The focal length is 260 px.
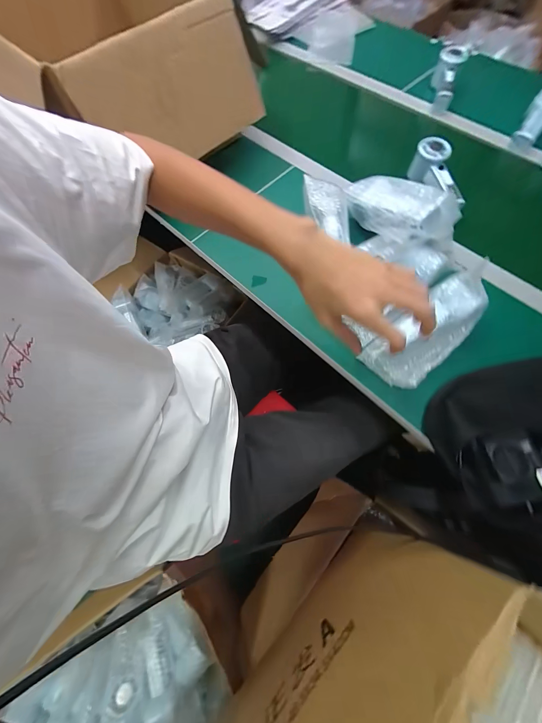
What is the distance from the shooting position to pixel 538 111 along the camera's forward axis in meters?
0.546

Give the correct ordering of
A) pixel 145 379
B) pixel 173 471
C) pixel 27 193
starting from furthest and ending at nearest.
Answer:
pixel 173 471, pixel 145 379, pixel 27 193

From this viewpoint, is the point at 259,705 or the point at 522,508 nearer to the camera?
the point at 522,508

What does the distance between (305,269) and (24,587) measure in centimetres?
36.6

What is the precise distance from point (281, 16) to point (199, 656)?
5.542 ft

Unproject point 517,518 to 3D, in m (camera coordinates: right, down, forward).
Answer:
(0.290, 0.185, 0.307)

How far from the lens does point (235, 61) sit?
1.452 feet

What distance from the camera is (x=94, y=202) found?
228mm

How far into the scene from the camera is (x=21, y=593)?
20.9 centimetres

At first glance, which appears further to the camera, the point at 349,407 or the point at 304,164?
the point at 304,164

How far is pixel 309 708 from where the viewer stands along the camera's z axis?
310mm

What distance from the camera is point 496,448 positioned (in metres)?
0.303

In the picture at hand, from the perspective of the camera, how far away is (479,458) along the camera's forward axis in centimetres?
30.9

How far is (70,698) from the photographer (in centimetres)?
55.1

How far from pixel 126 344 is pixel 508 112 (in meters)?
1.137

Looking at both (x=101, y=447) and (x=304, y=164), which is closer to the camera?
(x=101, y=447)

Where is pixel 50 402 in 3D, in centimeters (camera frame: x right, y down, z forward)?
(-19.8, 3.7, 23.4)

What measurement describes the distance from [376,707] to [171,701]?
21.18 inches

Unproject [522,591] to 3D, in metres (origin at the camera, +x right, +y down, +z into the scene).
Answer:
(0.235, 0.214, 0.243)

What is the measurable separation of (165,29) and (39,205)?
15.43 inches

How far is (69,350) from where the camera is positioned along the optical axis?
0.767 ft

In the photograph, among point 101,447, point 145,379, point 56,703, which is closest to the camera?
point 101,447

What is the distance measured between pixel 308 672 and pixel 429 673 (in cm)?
19.8
